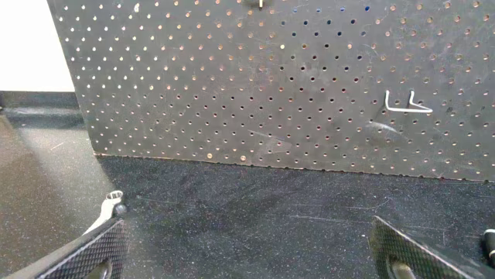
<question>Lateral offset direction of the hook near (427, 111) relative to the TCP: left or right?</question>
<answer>Right.</answer>
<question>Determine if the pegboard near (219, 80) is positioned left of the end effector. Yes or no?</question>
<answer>Yes.</answer>
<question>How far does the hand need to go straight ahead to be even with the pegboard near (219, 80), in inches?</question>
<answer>Around 10.2 inches.</answer>
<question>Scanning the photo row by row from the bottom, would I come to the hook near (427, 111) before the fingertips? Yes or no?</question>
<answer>No.</answer>
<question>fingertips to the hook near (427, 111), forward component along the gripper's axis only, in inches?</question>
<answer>Around 8.9 inches.</answer>
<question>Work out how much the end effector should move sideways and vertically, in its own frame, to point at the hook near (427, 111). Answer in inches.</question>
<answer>8.1 inches right and 1.1 inches down.</answer>
